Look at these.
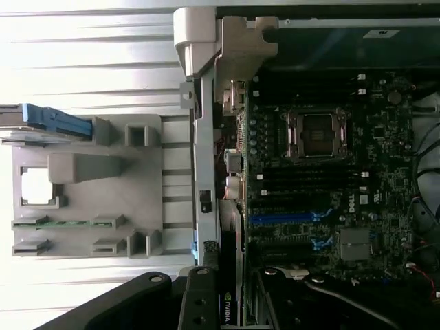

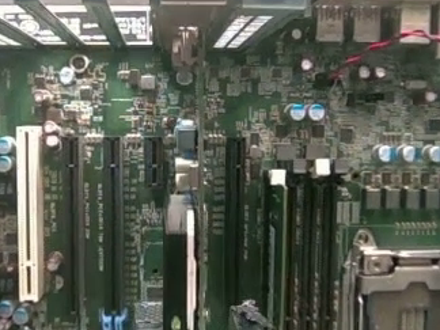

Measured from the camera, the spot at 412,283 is 29 centimetres away.
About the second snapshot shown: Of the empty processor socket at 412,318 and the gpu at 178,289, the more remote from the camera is the empty processor socket.
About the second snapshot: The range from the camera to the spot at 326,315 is 28 centimetres.
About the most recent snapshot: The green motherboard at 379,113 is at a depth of 28 centimetres.
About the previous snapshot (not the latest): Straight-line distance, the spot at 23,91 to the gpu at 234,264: 43 centimetres.
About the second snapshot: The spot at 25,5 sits 16 centimetres from the camera.
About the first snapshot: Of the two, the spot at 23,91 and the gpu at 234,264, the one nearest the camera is the gpu at 234,264.
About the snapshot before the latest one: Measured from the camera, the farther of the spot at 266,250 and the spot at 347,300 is the spot at 266,250.
